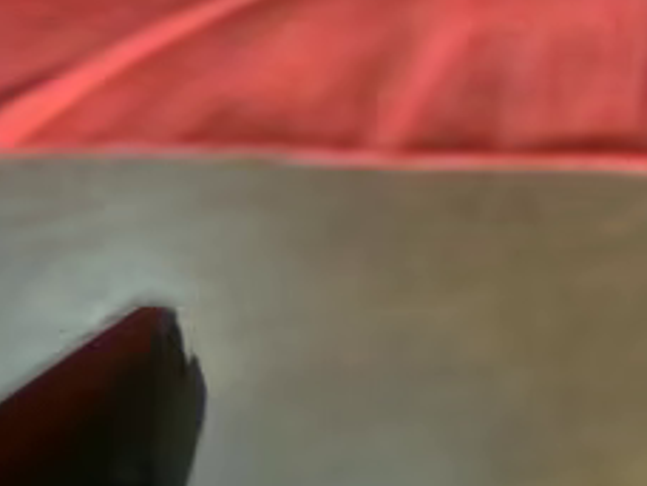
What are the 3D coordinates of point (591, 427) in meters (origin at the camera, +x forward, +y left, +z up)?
(0.192, -0.056, -0.038)

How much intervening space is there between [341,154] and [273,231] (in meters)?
0.024

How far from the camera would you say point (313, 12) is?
144 millimetres

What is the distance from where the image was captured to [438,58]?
0.474 feet

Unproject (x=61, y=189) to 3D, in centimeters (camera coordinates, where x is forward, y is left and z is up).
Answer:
(18.1, 4.8, 1.1)

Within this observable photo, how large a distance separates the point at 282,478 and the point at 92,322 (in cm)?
5.8

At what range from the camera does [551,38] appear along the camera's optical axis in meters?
0.138

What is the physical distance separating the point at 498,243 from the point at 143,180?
0.066m

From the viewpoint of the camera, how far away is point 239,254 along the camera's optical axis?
0.181m

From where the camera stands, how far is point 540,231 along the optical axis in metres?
0.163

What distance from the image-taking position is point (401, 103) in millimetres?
151

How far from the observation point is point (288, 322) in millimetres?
190

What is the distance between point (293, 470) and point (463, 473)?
39mm

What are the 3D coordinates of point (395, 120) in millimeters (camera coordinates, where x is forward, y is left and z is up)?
(154, -12, 21)

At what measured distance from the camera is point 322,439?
0.692 ft

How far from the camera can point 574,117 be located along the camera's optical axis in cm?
14.6
